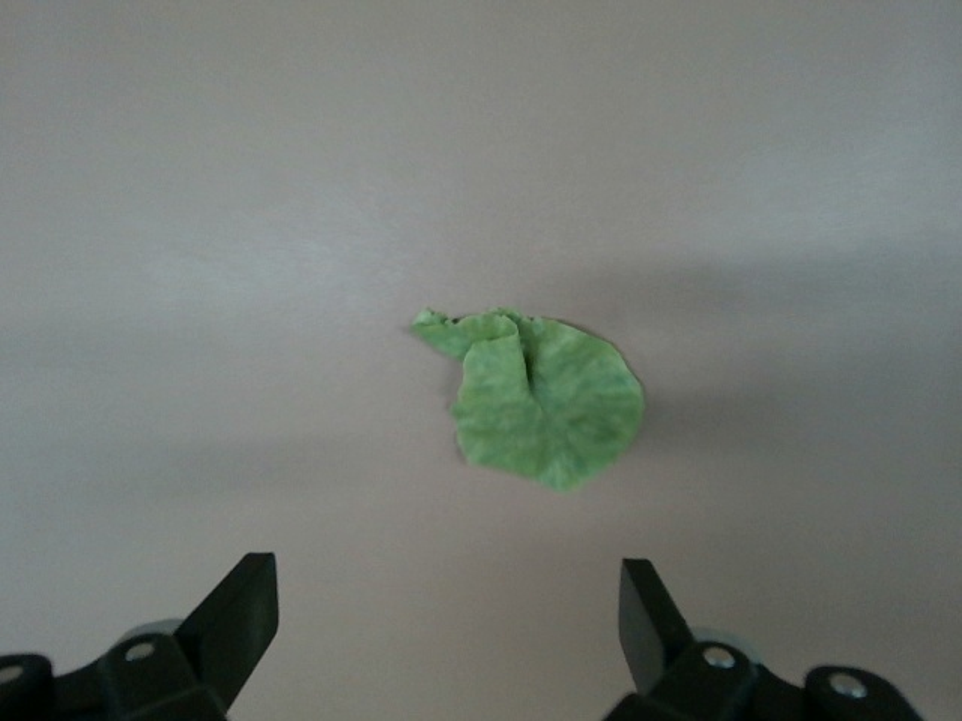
The lettuce located at (x=552, y=403): still ahead of the fingertips after they advance 3.4 inches in the direction they face? -> yes
Whether the lettuce located at (x=552, y=403) is to the gripper's right. -> yes
Tell me whether the lettuce located at (x=552, y=403) is above or below the gripper axis in the wrist view, and how far. Answer in inches. Number only. Positive means up. -> 0.9
